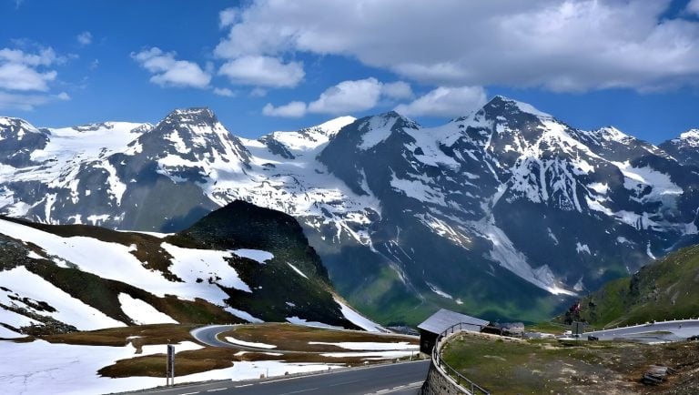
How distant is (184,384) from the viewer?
68188 mm

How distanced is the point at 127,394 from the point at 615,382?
4107 cm

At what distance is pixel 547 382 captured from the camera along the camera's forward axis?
48.3 meters

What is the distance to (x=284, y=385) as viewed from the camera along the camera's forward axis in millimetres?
66312

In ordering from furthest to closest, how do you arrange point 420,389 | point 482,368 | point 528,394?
point 420,389
point 482,368
point 528,394

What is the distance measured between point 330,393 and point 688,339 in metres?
32.8

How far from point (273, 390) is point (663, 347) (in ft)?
113

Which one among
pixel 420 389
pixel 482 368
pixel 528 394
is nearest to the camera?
pixel 528 394

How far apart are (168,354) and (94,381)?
50.9 feet

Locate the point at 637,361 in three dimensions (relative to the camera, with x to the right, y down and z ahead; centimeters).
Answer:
(2260, 1289, 5184)

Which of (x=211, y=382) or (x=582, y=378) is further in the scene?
(x=211, y=382)

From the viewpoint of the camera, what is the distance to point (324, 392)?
61344 mm

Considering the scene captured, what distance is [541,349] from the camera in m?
61.3

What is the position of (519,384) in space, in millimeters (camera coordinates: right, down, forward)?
(12448, 13716, 48469)

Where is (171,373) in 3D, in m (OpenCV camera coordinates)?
(-17.94, 17.75, 66.62)

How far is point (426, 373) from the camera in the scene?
77.4m

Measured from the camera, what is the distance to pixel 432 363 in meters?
55.0

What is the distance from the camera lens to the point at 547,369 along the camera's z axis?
52156mm

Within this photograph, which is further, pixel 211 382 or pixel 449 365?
pixel 211 382

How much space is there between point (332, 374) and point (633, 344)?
3309cm

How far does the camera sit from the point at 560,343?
214 ft

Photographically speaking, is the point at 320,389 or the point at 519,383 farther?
the point at 320,389

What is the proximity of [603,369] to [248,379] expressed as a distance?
37.9m
